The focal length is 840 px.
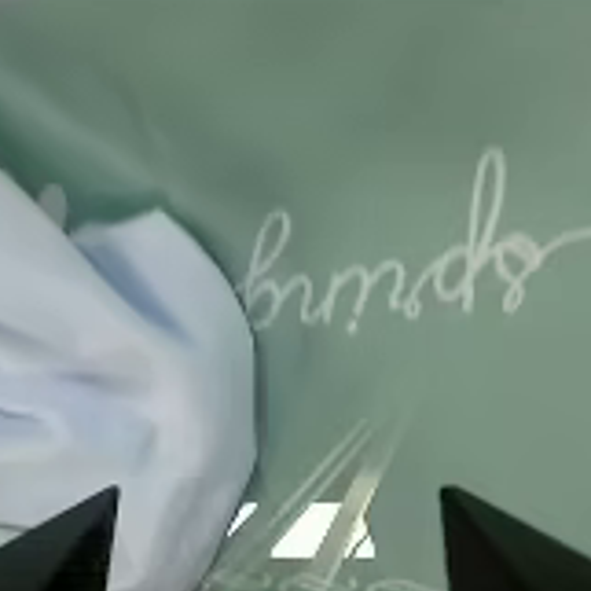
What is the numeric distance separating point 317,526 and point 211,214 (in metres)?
0.112

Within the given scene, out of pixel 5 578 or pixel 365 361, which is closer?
pixel 5 578

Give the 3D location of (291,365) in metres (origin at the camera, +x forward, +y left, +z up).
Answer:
(0.270, 0.001, -0.023)

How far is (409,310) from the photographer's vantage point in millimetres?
247

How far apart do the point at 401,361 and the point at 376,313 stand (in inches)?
0.64

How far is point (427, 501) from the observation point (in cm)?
26.4

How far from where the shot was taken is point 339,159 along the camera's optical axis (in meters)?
0.249

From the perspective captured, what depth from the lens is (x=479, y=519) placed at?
0.172m

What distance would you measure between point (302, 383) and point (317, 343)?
0.051 feet

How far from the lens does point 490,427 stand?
0.813 ft

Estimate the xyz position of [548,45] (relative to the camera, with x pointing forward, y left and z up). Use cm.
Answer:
(21.1, -6.1, 6.0)

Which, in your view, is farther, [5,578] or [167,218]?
[167,218]

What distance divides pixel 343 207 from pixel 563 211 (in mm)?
63

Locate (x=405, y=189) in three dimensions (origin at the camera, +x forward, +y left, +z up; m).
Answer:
(0.238, -0.031, 0.030)

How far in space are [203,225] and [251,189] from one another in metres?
0.019

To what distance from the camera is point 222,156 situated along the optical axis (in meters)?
0.269

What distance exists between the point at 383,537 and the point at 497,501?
0.142 ft

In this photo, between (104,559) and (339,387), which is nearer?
(104,559)

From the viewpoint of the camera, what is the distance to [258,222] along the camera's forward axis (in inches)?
10.38

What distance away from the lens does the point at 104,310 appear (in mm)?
265

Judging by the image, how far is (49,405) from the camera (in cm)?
28.8
